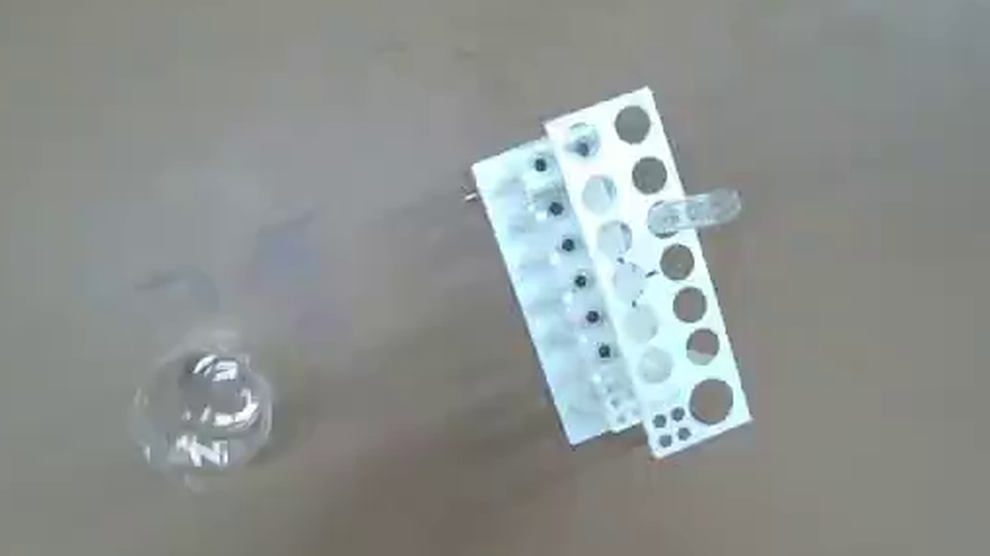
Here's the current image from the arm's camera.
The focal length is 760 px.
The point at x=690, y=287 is 9.7 cm above the table.
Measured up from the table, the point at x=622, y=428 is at 1.5 cm.
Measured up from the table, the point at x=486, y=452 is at 0.0 cm.
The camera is 53.4 cm above the table.
